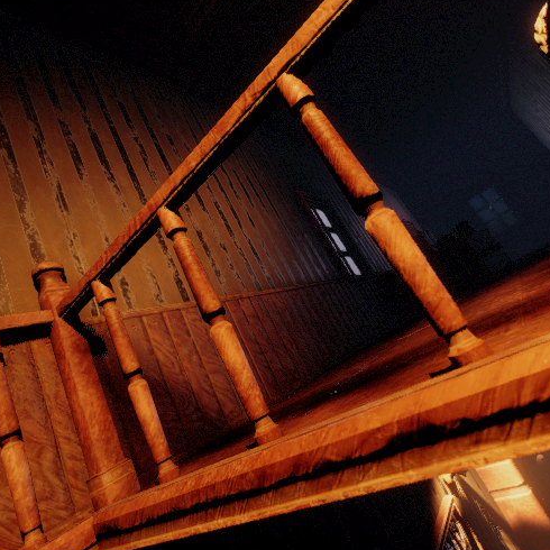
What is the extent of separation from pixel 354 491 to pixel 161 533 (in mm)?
667

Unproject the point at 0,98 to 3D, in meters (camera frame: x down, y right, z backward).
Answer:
(-1.17, -1.81, -2.19)

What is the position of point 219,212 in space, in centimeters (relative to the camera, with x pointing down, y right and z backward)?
(-61, -55, -345)

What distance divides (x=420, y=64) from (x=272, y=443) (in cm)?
788

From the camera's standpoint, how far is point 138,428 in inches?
69.6

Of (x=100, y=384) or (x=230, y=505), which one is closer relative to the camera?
(x=230, y=505)

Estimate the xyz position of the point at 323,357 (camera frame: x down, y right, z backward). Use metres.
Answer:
(0.75, 0.44, -3.38)

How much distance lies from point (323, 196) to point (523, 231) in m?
7.77

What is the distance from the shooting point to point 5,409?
1333mm

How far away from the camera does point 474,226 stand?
11468 mm

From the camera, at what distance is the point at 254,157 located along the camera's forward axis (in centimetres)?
486

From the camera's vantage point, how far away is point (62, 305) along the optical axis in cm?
161

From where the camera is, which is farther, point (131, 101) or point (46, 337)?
point (131, 101)

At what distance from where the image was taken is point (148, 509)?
1080 mm

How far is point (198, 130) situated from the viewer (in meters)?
4.04

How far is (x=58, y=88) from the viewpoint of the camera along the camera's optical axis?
2.66m

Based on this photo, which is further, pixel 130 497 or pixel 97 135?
pixel 97 135

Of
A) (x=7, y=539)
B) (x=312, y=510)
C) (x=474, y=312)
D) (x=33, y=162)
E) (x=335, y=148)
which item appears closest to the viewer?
(x=335, y=148)

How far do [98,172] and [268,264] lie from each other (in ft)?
5.82

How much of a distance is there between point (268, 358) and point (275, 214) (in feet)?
6.88

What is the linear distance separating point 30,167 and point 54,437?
1591 millimetres

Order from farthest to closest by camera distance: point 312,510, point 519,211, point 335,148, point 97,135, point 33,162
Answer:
point 519,211, point 97,135, point 312,510, point 33,162, point 335,148

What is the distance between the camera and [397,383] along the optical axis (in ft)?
3.32
